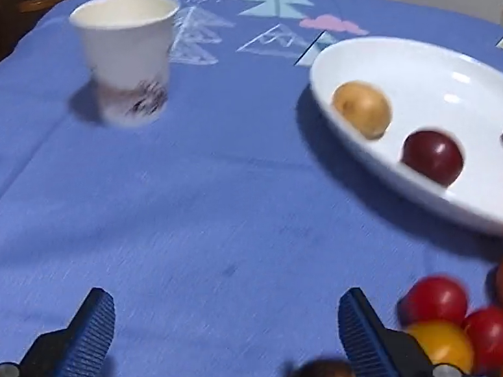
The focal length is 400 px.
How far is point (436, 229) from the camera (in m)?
0.219
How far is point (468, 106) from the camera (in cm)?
32.3
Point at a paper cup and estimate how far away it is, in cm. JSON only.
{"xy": [124, 29], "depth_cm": 22.1}
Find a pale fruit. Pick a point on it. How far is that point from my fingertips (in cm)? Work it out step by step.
Where the fingertips would meet: pixel (224, 299), depth ~ 13.1 cm
Pale fruit: pixel (359, 102), depth ~ 25.4 cm
Ahead = object depth - fingertip depth = 25.4 - 13.1 = 12.3 cm
Right of the fingertips ~ 9.1 cm
Down from the fingertips ~ -9.7 cm
Straight-line distance = sqrt(ahead**2 + right**2 + down**2) = sqrt(12.3**2 + 9.1**2 + (-9.7)**2) = 18.1 cm
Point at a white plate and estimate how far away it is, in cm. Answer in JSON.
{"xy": [438, 88], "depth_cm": 34.0}
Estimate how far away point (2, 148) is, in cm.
24.8
